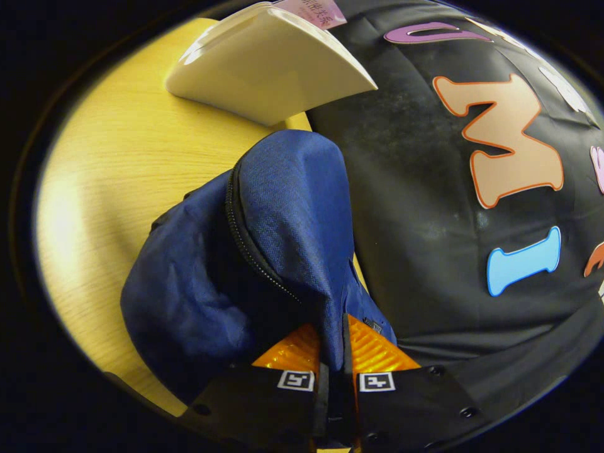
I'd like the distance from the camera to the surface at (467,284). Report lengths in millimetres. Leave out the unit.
371
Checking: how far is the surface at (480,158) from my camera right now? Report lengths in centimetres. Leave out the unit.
29.0
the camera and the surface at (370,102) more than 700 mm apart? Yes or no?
no
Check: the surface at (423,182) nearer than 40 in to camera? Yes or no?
yes
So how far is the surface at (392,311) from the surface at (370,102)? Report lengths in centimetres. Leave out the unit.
65.9
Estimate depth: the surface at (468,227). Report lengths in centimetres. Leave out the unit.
35.1
